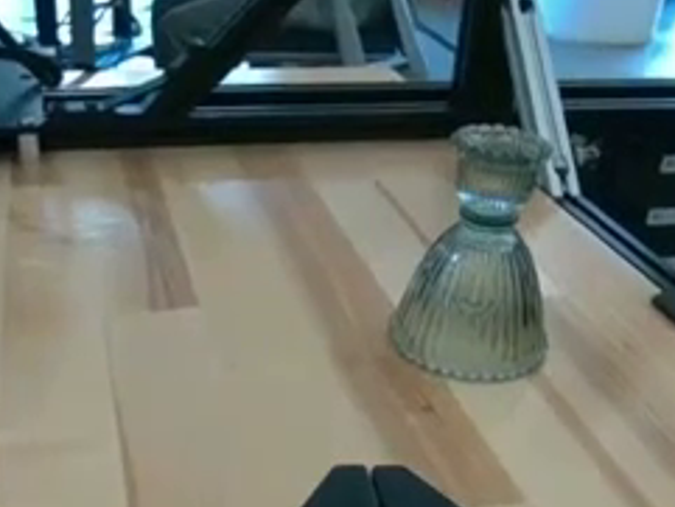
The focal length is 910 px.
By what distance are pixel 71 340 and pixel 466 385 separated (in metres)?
0.169

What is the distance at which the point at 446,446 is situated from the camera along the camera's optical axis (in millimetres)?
336

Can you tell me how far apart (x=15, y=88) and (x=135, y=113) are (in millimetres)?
82

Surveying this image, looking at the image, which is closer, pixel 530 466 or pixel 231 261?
pixel 530 466

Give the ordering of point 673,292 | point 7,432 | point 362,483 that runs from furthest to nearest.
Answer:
point 673,292
point 7,432
point 362,483

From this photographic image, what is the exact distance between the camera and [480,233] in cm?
38.1

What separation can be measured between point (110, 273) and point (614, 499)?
10.11 inches

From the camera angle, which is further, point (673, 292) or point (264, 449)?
point (673, 292)

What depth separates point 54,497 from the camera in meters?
0.293

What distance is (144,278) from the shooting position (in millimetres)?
440

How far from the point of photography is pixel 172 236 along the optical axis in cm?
48.5

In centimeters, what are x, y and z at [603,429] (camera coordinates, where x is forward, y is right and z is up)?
(35.3, 10.3, -6.9)

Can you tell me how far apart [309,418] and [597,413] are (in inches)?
4.58

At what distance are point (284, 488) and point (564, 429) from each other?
0.116m

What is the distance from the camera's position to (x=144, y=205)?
20.40 inches

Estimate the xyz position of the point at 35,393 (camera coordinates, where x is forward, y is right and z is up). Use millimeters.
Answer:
(347, -119, -55)

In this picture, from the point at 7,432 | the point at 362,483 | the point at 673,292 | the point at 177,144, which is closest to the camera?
the point at 362,483

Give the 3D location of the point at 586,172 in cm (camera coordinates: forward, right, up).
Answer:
(69.2, 18.3, 5.8)

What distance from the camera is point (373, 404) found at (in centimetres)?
35.8

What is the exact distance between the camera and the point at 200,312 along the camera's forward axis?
0.415m

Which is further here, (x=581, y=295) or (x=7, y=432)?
(x=581, y=295)

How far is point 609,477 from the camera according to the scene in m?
0.326
